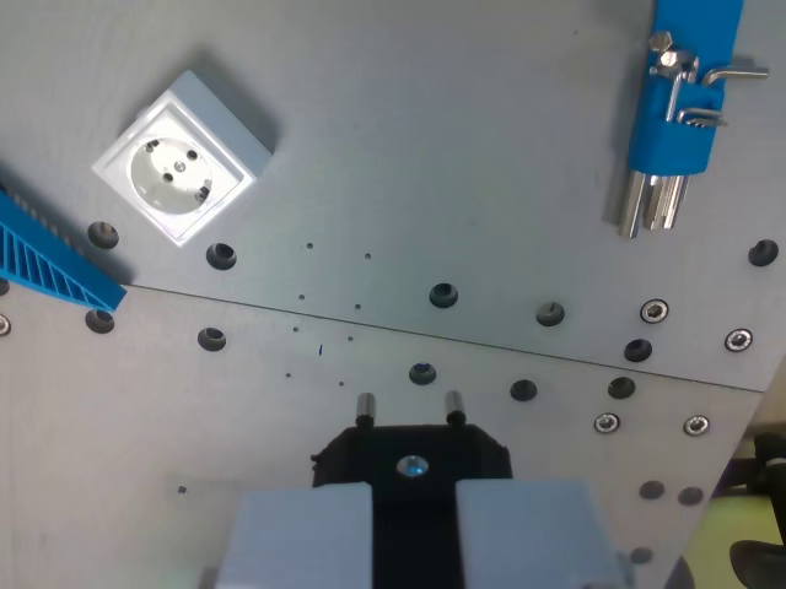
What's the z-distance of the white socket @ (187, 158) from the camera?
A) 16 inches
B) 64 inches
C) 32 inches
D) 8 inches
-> A) 16 inches
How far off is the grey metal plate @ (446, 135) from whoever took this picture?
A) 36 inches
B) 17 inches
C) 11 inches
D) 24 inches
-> B) 17 inches
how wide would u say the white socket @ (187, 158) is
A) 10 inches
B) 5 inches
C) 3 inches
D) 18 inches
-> C) 3 inches
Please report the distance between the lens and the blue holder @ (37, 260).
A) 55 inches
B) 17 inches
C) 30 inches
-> B) 17 inches
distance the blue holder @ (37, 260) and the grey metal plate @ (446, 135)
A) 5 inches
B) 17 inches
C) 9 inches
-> C) 9 inches
